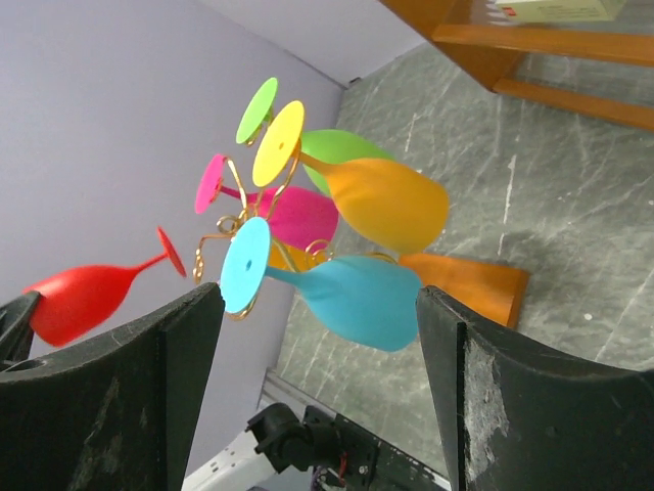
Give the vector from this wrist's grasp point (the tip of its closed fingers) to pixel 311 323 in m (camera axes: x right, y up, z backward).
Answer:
(-0.046, -0.151, -0.686)

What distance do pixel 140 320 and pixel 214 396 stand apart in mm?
827

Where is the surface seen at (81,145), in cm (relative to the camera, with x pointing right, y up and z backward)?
(-45.4, 17.3, -71.2)

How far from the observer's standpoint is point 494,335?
0.303 feet

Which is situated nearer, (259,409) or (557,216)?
(557,216)

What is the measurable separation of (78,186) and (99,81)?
7.80 inches

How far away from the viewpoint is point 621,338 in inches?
15.35

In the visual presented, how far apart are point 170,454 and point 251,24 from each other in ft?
3.081

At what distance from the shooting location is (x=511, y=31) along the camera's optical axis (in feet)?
1.339

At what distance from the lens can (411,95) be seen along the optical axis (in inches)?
30.64

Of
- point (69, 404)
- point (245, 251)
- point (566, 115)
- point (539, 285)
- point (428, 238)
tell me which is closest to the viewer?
point (69, 404)

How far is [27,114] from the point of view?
669mm

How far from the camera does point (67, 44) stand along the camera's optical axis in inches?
27.55

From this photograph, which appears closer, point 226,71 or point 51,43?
point 51,43

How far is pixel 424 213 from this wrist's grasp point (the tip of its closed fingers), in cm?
23.7

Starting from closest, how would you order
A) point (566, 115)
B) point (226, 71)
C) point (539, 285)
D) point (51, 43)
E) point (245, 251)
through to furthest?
point (245, 251) → point (539, 285) → point (566, 115) → point (51, 43) → point (226, 71)

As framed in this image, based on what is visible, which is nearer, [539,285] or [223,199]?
[539,285]

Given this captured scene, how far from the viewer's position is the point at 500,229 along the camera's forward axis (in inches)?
21.07

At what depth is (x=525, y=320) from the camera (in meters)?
0.471

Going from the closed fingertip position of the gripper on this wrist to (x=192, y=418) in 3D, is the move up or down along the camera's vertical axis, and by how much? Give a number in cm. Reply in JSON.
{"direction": "down", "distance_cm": 3.5}

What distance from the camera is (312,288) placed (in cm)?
33.2

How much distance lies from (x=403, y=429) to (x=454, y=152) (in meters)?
0.426

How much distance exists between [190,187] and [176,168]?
0.153 feet

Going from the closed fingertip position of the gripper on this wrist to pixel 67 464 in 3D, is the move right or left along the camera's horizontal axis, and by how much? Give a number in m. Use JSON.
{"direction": "left", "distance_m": 0.041}

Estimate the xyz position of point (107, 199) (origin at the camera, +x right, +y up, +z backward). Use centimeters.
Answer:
(-41.9, 7.9, -73.6)

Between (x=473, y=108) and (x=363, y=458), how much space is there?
1.866 feet

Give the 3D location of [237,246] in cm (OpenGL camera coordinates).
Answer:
(-7.9, -0.3, -32.7)
